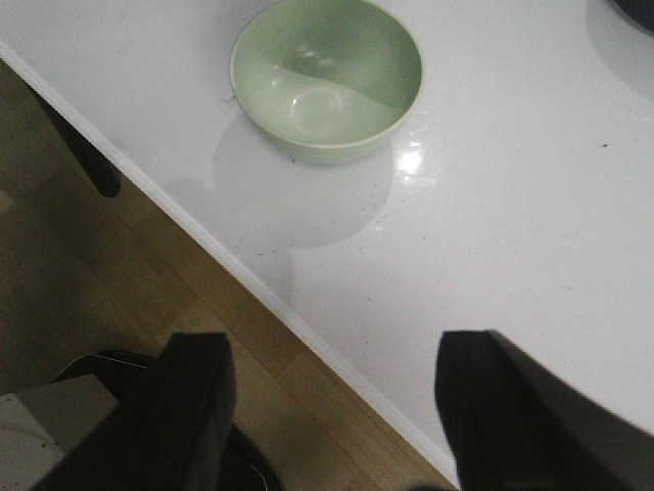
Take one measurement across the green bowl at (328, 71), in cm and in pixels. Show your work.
True size ≈ 12.7 cm
Edges: (232, 81), (420, 81)
Apparent size = 420 − 232 = 188 px
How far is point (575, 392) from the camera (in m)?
0.08
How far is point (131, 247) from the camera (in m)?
1.16
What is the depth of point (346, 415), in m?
1.03
